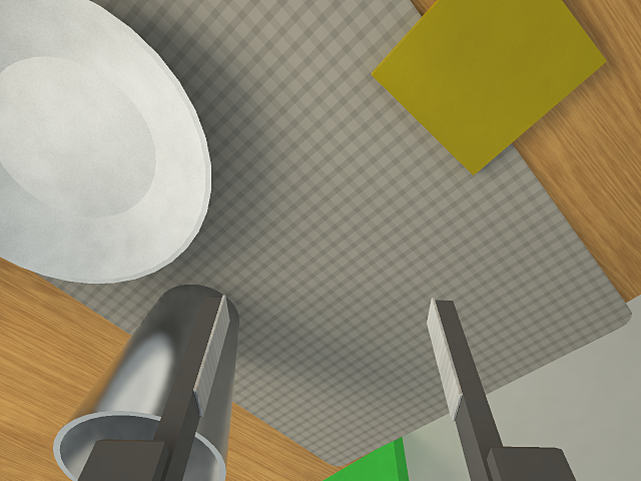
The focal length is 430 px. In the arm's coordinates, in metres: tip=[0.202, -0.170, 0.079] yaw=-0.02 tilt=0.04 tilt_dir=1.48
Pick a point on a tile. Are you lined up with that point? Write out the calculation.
Tile: at (487, 71)
Where the gripper would land: (328, 182)
Offset right in the image ≈ 0.075 m
Offset up in the image ≈ 0.061 m
Image right, in the arm's axes = (cos(yaw), sin(yaw)) = (cos(-0.02), sin(-0.02)) = (1.000, -0.020)
Image up, in the arm's axes = (-sin(yaw), cos(yaw)) = (0.020, 1.000)
Move = offset right × image right + offset up × image up = 0.075 × (1.000, -0.020) + 0.061 × (0.020, 1.000) = (0.076, 0.059) m
New position = tip + move = (0.202, -0.170) + (0.076, 0.059) = (0.278, -0.111) m
Distance to move = √(0.076² + 0.059²) = 0.096 m
Lined up (within 0.02 m)? 0.096 ≥ 0.02, so no
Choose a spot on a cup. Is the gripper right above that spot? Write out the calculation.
Cup: at (149, 389)
Where the gripper would land: (328, 182)
Offset right in the image ≈ -0.083 m
Offset up in the image ≈ -0.063 m
Image right, in the arm's axes = (cos(yaw), sin(yaw)) = (cos(-0.02), sin(-0.02)) = (1.000, -0.020)
Image up, in the arm's axes = (-sin(yaw), cos(yaw)) = (0.020, 1.000)
Move = offset right × image right + offset up × image up = -0.083 × (1.000, -0.020) + (-0.063) × (0.020, 1.000) = (-0.084, -0.061) m
New position = tip + move = (0.202, -0.170) + (-0.084, -0.061) = (0.118, -0.231) m
Distance to move = √((-0.084)² + (-0.061)²) = 0.104 m
Lined up (within 0.02 m)? 0.104 ≥ 0.02, so no
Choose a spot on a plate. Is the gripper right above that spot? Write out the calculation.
Plate: at (93, 146)
Where the gripper would land: (328, 182)
Offset right in the image ≈ -0.126 m
Offset up in the image ≈ 0.022 m
Image right, in the arm's axes = (cos(yaw), sin(yaw)) = (cos(-0.02), sin(-0.02)) = (1.000, -0.020)
Image up, in the arm's axes = (-sin(yaw), cos(yaw)) = (0.020, 1.000)
Move = offset right × image right + offset up × image up = -0.126 × (1.000, -0.020) + 0.022 × (0.020, 1.000) = (-0.126, 0.025) m
New position = tip + move = (0.202, -0.170) + (-0.126, 0.025) = (0.076, -0.145) m
Distance to move = √((-0.126)² + 0.025²) = 0.128 m
Lined up (within 0.02 m)? 0.128 ≥ 0.02, so no
